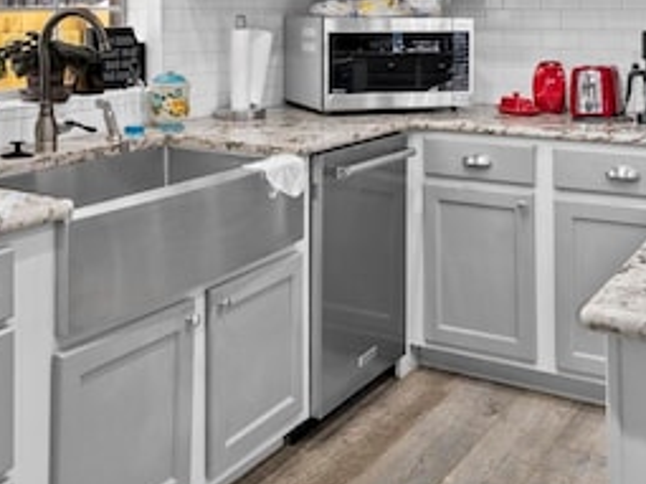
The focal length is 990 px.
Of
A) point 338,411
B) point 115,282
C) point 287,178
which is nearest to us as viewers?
point 115,282

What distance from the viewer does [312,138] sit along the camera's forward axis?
3112mm

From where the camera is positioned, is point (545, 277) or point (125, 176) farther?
point (545, 277)

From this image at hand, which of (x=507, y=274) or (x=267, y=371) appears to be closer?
(x=267, y=371)

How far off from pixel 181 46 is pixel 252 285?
116cm

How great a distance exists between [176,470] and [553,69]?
2.23 m

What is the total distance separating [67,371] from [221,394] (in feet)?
2.09

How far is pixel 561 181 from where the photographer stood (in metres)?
3.43

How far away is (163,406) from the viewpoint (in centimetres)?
244

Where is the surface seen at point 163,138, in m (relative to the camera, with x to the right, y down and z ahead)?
(-0.50, -0.33, 3.07)

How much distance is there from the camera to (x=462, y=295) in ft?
12.0

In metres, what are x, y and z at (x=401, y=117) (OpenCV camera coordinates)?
(0.29, -0.47, 3.71)

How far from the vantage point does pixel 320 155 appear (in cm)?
308

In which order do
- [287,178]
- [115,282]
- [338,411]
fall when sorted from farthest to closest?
[338,411] → [287,178] → [115,282]

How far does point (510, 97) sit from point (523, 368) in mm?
1067

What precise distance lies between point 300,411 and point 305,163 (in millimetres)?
758

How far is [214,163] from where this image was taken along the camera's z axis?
120 inches

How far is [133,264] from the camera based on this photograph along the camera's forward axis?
226 cm

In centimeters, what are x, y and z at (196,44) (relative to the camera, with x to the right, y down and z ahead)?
(-47, -73, 360)

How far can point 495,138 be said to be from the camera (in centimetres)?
350

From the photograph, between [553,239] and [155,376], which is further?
[553,239]

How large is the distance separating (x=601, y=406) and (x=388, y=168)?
42.9 inches

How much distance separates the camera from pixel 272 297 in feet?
9.47
